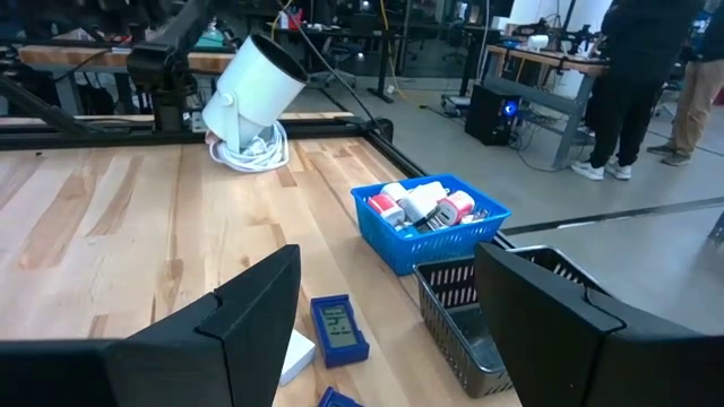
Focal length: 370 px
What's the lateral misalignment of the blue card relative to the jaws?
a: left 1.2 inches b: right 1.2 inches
a
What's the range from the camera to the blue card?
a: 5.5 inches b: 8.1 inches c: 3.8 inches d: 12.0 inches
d
